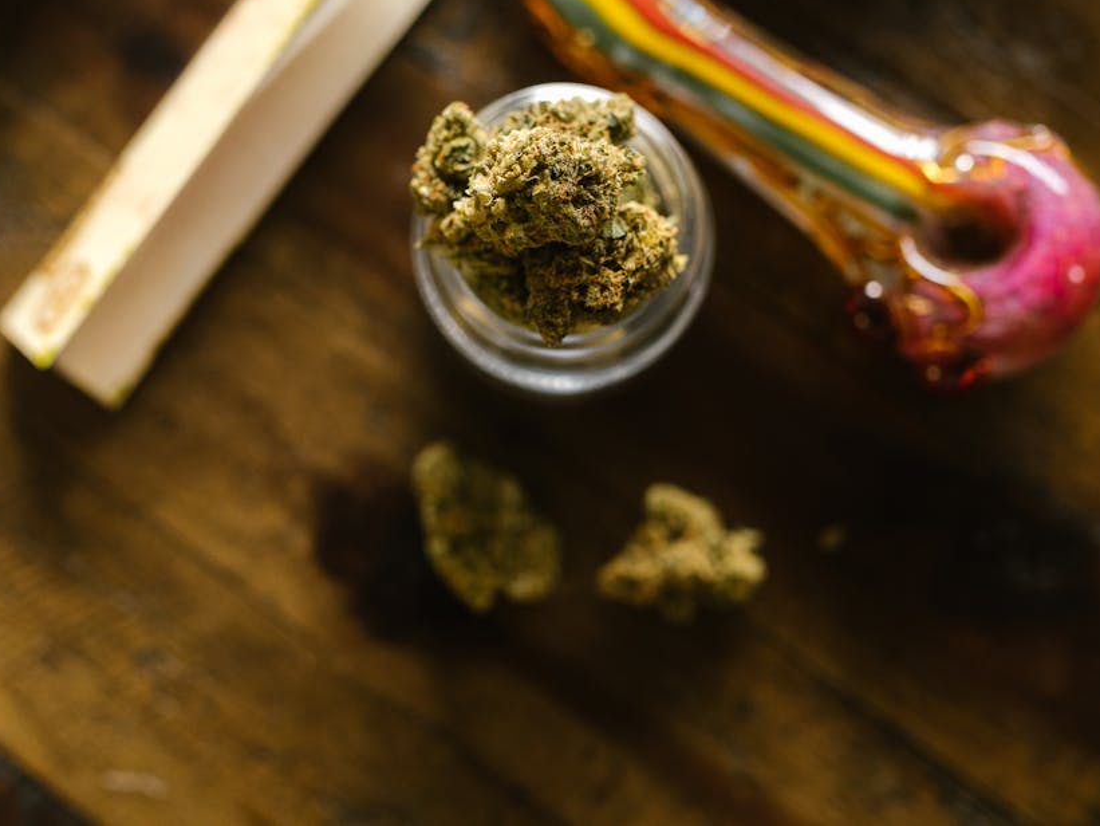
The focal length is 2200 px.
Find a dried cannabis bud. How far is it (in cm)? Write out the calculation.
Location: (545, 213)
Edges: (426, 134), (662, 286)
Span in pixels = √((662 − 426)² + (286 − 134)²) = 281 px
Physical span ≈ 3.8 cm
Depth = focal length × physical span ÷ span in pixels = 2200 × 3.8 ÷ 281 = 29.8 cm
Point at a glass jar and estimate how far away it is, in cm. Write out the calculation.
Location: (592, 343)
Edges: (478, 368), (698, 172)
Span in pixels = √((698 − 478)² + (368 − 172)²) = 295 px
Physical span ≈ 4.5 cm
Depth = focal length × physical span ÷ span in pixels = 2200 × 4.5 ÷ 295 = 33.6 cm
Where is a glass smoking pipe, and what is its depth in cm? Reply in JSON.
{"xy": [844, 165], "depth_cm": 35.4}
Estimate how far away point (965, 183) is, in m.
0.353
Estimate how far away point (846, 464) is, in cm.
38.1
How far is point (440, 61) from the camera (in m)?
0.381
